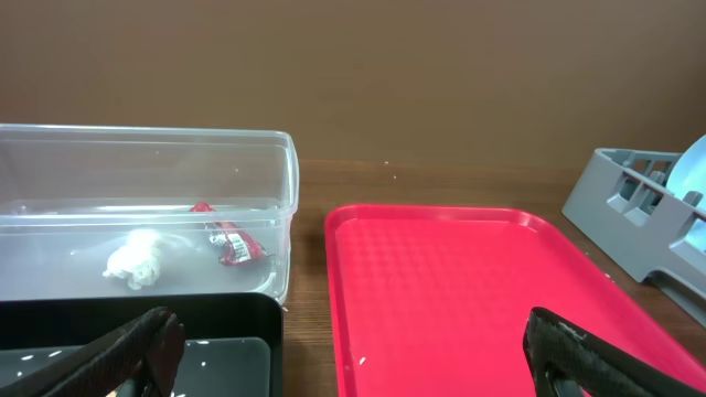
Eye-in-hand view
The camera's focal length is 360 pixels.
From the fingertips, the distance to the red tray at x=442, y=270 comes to 30.6 cm.
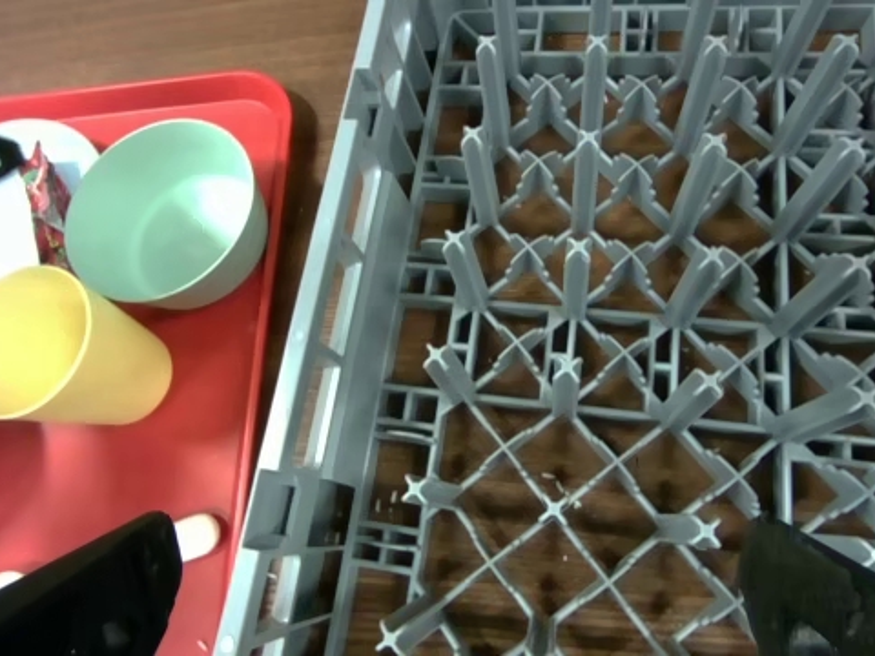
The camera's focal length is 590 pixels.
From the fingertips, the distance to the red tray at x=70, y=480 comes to 34.4 cm.
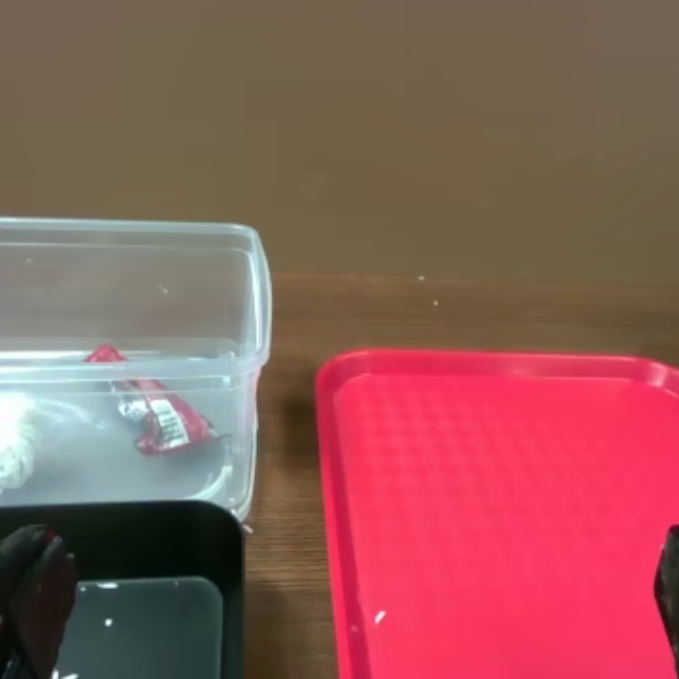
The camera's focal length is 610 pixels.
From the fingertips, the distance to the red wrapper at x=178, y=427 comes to 22.7 cm.
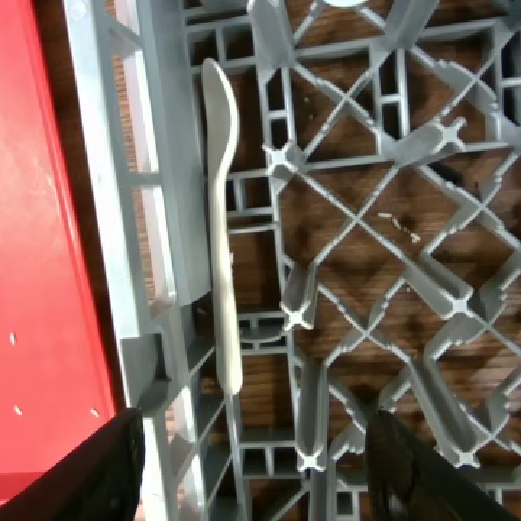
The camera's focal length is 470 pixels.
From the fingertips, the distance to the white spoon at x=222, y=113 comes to 16.0 cm.
